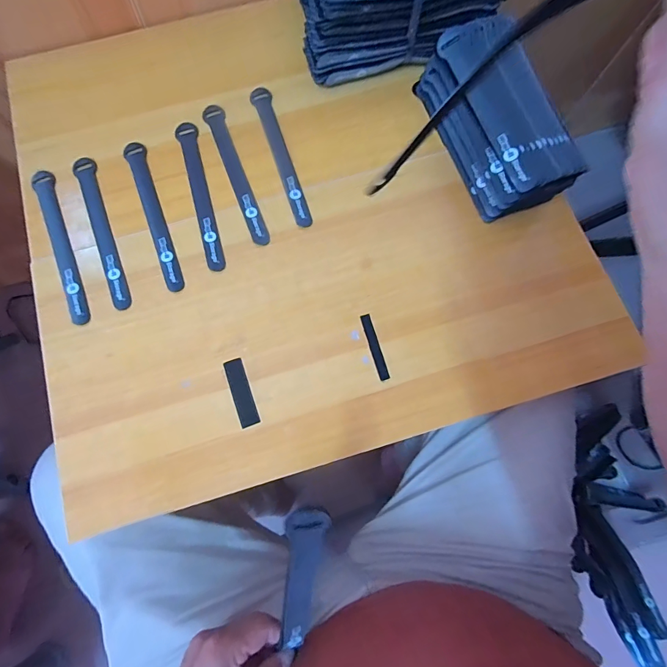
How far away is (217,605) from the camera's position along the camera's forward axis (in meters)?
0.374

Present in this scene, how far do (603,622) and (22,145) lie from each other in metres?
1.089

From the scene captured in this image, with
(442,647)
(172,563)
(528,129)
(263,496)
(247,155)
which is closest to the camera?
(442,647)

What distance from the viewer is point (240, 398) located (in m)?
0.378

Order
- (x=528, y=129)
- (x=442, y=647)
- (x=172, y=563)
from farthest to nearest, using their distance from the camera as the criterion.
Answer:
(x=528, y=129), (x=172, y=563), (x=442, y=647)

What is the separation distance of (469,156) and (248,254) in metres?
0.266

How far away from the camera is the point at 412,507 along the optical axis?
468 millimetres

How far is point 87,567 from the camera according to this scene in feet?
1.172

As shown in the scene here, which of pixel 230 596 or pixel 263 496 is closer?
pixel 230 596

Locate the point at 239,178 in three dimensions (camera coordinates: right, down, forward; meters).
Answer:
(-0.112, -0.181, 0.452)

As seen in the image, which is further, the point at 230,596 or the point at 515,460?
the point at 515,460

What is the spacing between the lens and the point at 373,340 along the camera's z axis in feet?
1.336

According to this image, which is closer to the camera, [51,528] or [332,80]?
[51,528]

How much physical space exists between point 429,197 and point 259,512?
0.559 m

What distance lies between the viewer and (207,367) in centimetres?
38.4

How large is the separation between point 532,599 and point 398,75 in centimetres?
61.2

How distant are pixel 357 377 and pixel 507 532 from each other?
0.232m

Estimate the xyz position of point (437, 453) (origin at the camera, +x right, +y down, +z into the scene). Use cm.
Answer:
(12.4, 14.7, 47.5)

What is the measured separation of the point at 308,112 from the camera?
1.649ft

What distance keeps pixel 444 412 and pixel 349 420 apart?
9.5cm

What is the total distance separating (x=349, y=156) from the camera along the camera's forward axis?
1.684ft

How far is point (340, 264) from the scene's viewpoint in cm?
42.4

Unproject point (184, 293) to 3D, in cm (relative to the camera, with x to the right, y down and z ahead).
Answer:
(-16.5, -4.3, 40.9)
